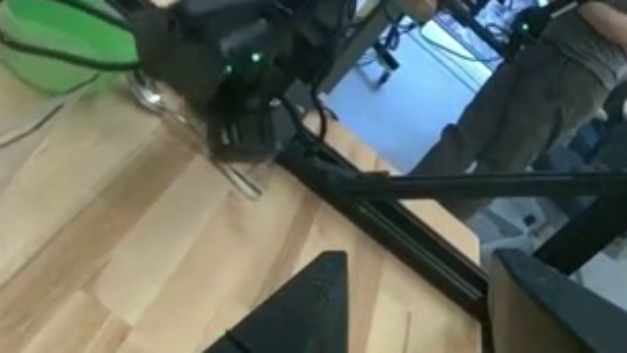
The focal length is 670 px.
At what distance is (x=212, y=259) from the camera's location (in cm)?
54.6

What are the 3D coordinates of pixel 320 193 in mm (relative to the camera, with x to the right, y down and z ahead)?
(9, 18, 718)

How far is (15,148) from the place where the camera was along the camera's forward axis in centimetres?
49.6

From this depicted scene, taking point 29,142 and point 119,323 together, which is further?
point 29,142

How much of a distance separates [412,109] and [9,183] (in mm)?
3244

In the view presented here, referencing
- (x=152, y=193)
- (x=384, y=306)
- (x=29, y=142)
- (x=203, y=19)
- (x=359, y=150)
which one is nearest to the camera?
(x=203, y=19)

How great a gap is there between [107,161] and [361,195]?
0.277 metres

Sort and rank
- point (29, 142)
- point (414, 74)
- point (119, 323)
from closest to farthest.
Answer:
1. point (119, 323)
2. point (29, 142)
3. point (414, 74)

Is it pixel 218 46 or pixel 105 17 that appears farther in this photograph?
pixel 105 17

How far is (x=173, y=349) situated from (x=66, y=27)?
1.035ft

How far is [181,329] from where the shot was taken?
0.475 metres

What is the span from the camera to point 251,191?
0.643 metres

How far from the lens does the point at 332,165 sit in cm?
73.1

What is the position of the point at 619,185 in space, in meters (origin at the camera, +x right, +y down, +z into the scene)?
(0.305, 0.009, 0.637)

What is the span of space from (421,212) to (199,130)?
31.5 cm

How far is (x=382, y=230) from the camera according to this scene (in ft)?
2.380

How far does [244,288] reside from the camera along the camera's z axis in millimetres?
543

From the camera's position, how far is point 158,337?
18.06 inches

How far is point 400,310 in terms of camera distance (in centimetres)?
66.3

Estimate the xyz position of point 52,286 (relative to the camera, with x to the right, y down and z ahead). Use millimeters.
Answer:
(-164, 69, 435)

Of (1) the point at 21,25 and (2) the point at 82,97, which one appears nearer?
(1) the point at 21,25

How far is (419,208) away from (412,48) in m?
3.686

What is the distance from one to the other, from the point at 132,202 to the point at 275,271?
0.440ft
